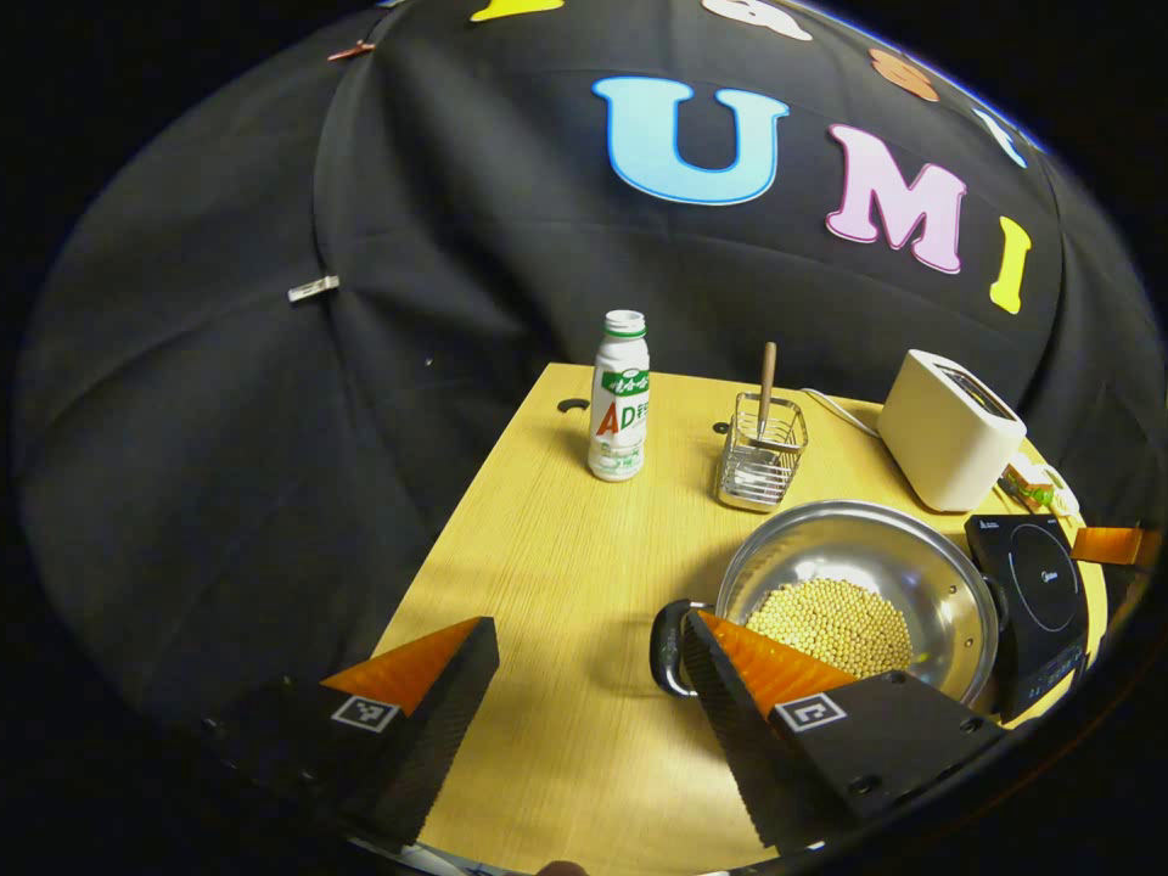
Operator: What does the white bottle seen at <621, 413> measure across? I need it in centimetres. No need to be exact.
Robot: 6 cm
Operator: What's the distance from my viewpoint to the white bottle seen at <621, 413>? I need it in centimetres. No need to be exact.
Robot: 37 cm
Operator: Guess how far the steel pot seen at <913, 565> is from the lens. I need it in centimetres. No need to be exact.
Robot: 28 cm
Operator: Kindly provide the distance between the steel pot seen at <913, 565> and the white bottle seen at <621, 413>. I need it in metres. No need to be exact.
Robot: 0.35 m
